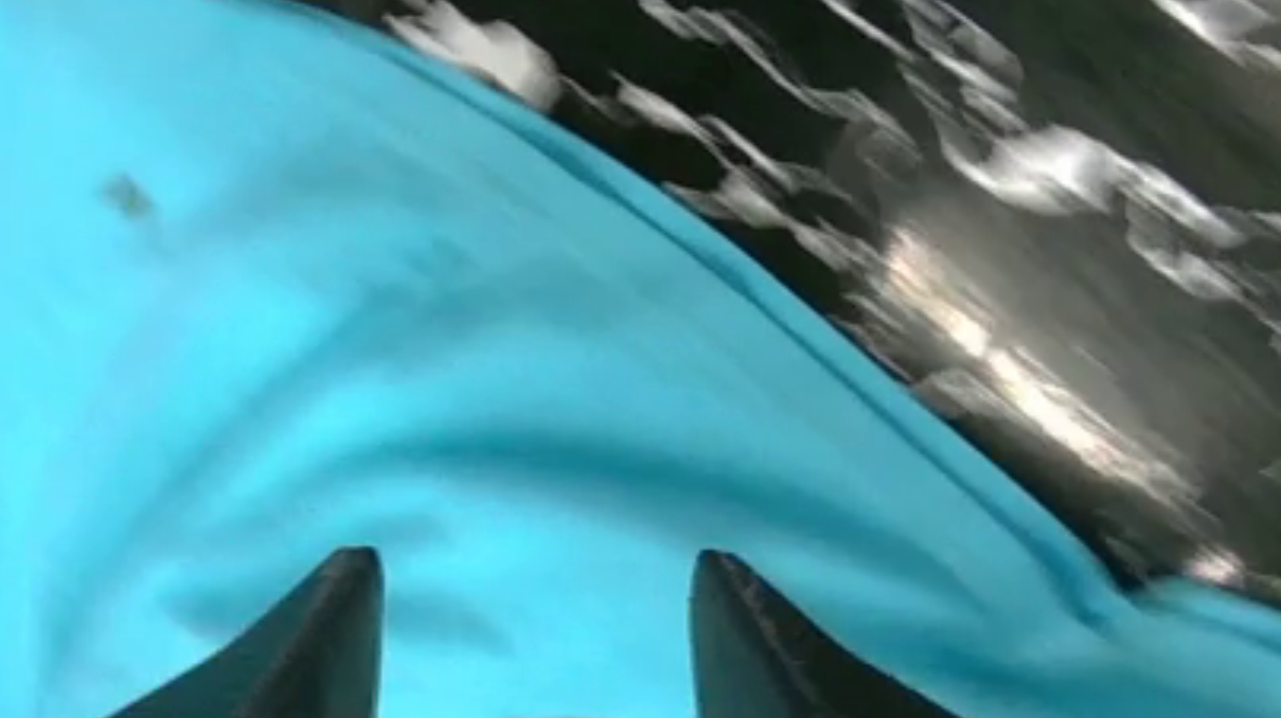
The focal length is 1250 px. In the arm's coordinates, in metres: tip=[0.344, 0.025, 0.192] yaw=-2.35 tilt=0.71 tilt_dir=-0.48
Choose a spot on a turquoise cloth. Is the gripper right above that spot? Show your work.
Turquoise cloth: at (30, 306)
Where the gripper would land: (714, 366)
Gap right in the image ≈ -0.196 m
Gap up in the image ≈ 0.012 m
Image right, in the arm's axes = (cos(yaw), sin(yaw)) = (cos(-2.35), sin(-2.35)) = (-0.703, -0.711)
Image up, in the arm's axes = (-sin(yaw), cos(yaw)) = (0.711, -0.703)
Move = gap right × image right + gap up × image up = -0.196 × (-0.703, -0.711) + 0.012 × (0.711, -0.703) = (0.146, 0.131) m
Goal = tip + move = (0.344, 0.025) + (0.146, 0.131) = (0.490, 0.156) m
Length of the move = √(0.146² + 0.131²) = 0.196 m
Lined up (within 0.02 m)? 0.196 ≥ 0.02, so no
